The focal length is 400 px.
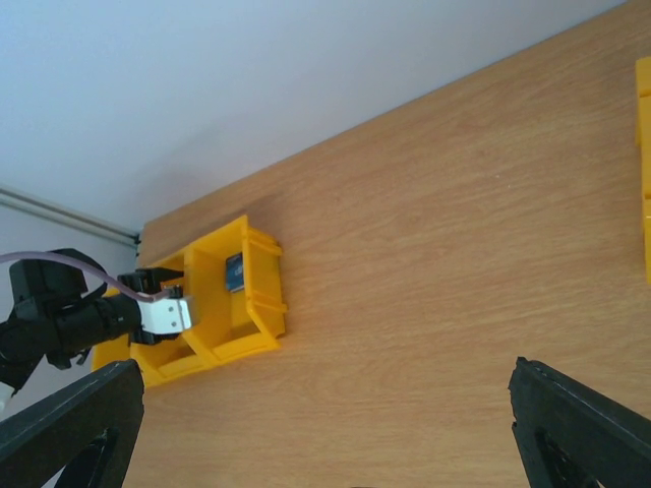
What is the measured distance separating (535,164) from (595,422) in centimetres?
41.9

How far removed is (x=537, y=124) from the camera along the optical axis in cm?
43.7

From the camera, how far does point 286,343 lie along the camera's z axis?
54.0 centimetres

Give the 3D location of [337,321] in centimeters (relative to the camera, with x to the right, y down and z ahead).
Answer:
(1.8, 10.2, 50.5)

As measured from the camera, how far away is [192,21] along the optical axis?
1.419 ft

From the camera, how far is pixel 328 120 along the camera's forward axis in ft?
1.92

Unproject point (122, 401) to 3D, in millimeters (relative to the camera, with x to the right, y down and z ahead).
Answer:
(-44, 35, 86)

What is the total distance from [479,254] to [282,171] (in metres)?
0.35

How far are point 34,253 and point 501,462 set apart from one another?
54.1 cm

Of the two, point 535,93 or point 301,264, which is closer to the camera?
point 535,93

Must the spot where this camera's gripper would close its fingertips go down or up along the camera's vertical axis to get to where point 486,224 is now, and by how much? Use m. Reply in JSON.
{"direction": "up", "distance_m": 0.052}

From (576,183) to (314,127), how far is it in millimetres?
351

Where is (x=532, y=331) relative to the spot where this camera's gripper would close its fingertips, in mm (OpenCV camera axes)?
(199, 53, 281)

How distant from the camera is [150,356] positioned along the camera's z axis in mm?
607

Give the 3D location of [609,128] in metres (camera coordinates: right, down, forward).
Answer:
(0.286, -0.112, 0.394)

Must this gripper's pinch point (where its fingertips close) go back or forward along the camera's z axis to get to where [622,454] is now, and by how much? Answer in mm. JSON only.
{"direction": "back", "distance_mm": 35}

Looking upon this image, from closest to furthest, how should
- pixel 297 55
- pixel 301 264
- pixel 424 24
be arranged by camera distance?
pixel 424 24, pixel 297 55, pixel 301 264

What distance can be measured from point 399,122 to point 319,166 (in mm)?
135

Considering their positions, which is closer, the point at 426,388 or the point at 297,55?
the point at 426,388

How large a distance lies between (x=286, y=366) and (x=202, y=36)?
41.5cm

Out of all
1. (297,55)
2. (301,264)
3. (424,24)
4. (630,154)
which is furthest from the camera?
(301,264)

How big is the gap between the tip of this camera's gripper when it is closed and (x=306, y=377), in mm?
432

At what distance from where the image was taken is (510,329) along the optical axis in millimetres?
388

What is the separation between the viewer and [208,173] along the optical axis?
27.36 inches

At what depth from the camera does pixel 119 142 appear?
613 millimetres

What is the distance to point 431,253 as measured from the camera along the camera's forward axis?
1.512 ft

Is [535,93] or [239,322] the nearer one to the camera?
[535,93]
